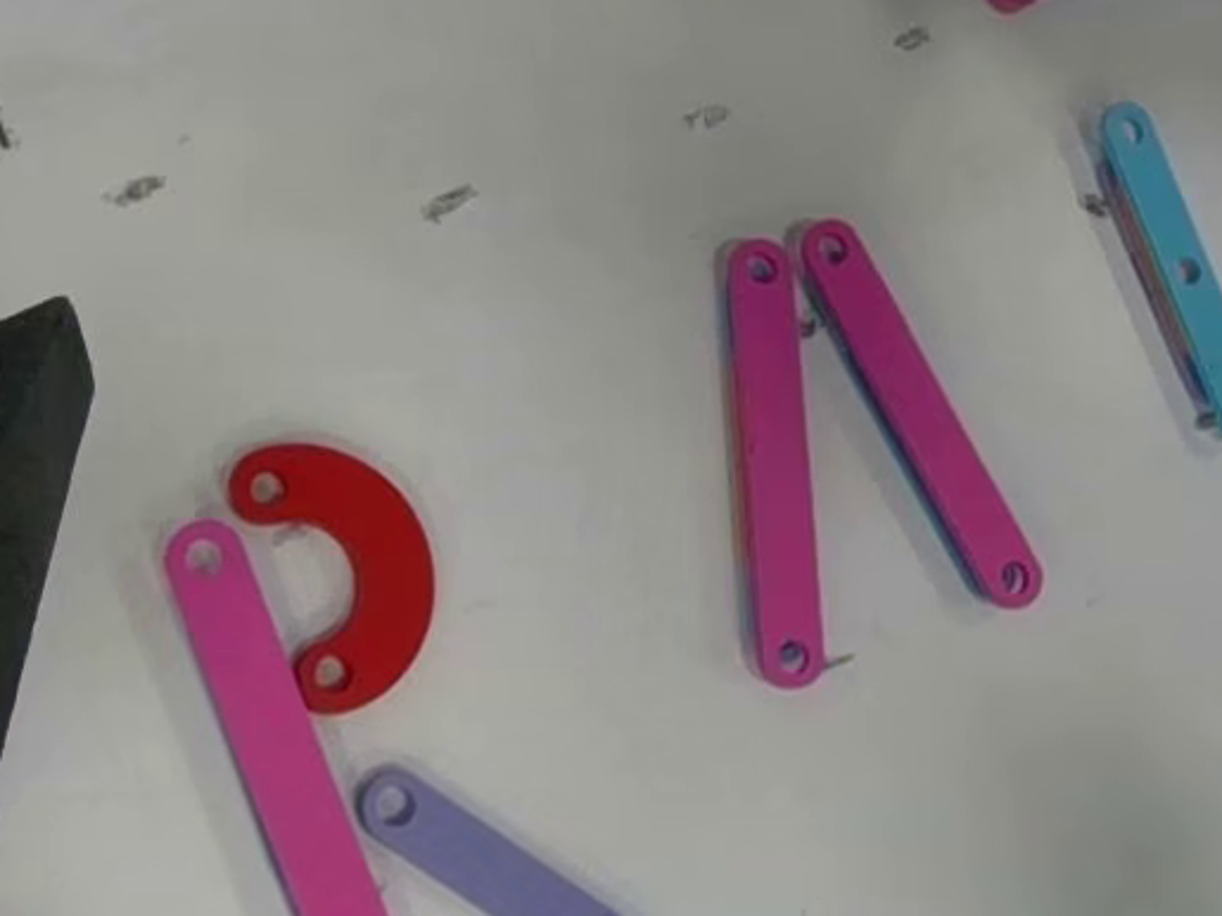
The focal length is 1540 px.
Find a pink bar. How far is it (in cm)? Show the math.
Location: (758, 276)
Opposite edges: (753, 240), (792, 687)
Size in pixels = √((792 - 753)² + (687 - 240)²) = 449 px
Real size ≈ 13.0 cm
Distance = focal length × real size / size in pixels = 1540 × 13.0 / 449 = 44.6 cm
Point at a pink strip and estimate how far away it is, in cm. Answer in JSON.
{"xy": [295, 793], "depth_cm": 37.6}
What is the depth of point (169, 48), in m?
0.417
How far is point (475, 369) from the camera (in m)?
0.427
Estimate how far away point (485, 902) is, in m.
0.392
